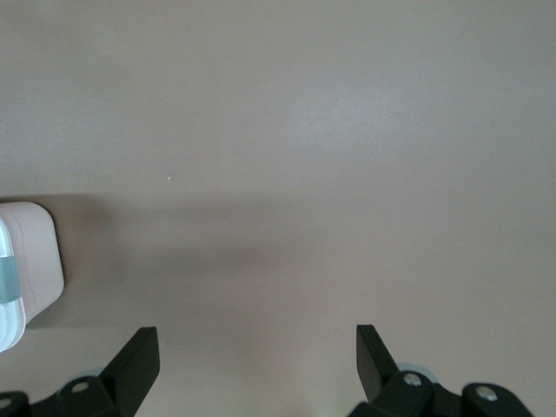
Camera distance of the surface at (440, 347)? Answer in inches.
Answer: 25in
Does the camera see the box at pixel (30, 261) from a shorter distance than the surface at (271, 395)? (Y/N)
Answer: Y
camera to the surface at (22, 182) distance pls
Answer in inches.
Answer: 24in
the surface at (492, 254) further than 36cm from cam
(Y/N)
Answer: Y
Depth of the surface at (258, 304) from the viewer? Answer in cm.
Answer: 63cm
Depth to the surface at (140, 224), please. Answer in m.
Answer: 0.61m
